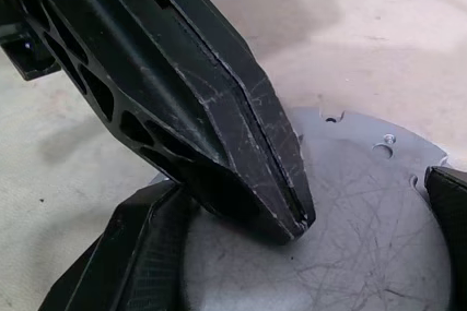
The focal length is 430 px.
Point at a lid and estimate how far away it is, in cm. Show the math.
Location: (346, 300)
Edge pixels: (184, 263), (450, 263)
Apparent size = 450 − 184 = 266 px
True size ≈ 5.4 cm
Distance = focal length × true size ÷ apparent size = 430 × 5.4 ÷ 266 = 8.7 cm
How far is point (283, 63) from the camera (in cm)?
16.5
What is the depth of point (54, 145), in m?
0.14
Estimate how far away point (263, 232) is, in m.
0.09
